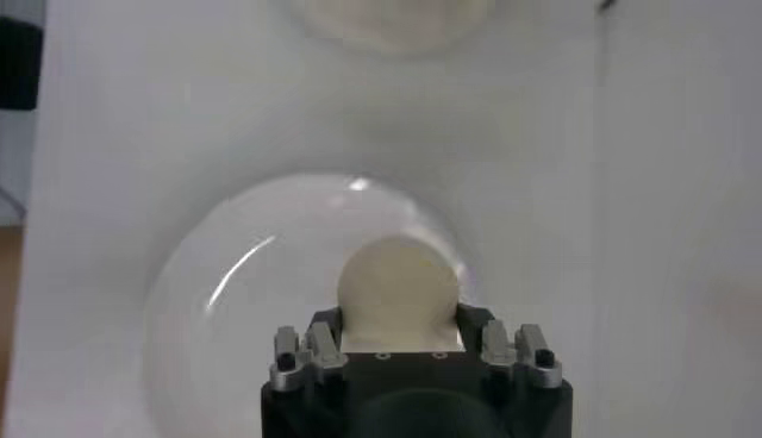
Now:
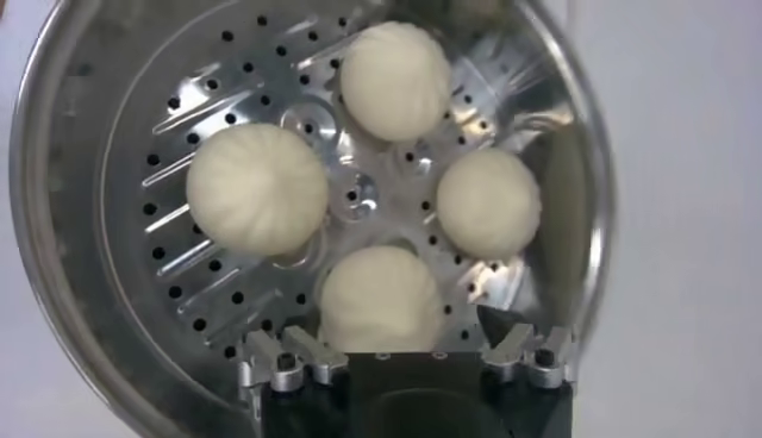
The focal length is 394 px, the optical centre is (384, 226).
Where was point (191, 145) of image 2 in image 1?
out of view
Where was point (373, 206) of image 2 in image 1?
out of view
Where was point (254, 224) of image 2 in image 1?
out of view
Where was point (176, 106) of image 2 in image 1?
out of view
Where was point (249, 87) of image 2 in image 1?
out of view
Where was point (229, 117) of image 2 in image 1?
out of view
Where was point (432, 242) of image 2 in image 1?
out of view
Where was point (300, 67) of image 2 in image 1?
out of view
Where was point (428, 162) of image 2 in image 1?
out of view
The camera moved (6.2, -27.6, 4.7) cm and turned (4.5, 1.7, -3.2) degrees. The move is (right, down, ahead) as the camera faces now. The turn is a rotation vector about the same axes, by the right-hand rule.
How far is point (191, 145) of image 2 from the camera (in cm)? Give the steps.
In image 1: out of view, so can't triangulate
Estimated depth ≈ 22.9 cm
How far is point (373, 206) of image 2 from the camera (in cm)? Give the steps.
In image 1: out of view, so can't triangulate
Estimated depth ≈ 26.0 cm
